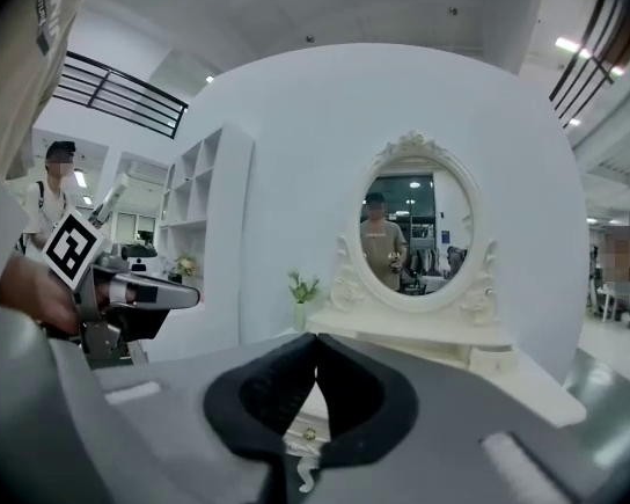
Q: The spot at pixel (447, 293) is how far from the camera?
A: 55.1 centimeters
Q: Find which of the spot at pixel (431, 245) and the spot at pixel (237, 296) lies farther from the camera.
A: The spot at pixel (237, 296)
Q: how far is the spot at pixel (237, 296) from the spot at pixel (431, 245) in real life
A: 114.7 centimeters
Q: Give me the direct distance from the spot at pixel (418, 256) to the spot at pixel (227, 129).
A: 132.9 centimeters
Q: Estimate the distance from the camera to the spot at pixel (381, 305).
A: 66.8 centimeters
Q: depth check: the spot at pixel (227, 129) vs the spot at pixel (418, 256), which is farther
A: The spot at pixel (227, 129)
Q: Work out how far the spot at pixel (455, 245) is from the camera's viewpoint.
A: 58.3 centimeters
